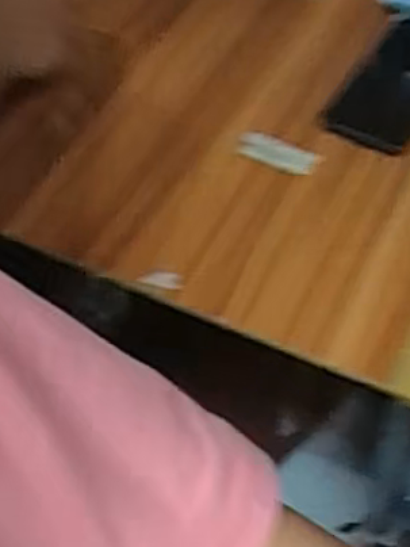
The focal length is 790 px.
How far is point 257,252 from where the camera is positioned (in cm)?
66.1

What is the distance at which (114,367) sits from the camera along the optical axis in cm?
28.3

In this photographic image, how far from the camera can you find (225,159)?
71.3cm

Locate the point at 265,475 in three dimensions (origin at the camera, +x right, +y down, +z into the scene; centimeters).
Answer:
(2.6, 8.8, 33.5)

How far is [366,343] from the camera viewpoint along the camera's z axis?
579 millimetres

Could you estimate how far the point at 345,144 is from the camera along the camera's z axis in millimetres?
716

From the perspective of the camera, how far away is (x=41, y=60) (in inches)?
28.97

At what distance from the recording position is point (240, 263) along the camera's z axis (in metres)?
0.66

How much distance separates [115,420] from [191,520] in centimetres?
5.9

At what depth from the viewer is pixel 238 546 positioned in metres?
0.32

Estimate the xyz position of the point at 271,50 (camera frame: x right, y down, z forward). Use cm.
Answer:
(6.9, -21.8, 82.5)

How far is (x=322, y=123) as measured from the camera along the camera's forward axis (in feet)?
2.44

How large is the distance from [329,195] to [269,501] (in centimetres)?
39.1

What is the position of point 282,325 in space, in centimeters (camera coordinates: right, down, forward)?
(5.9, 4.0, 60.5)
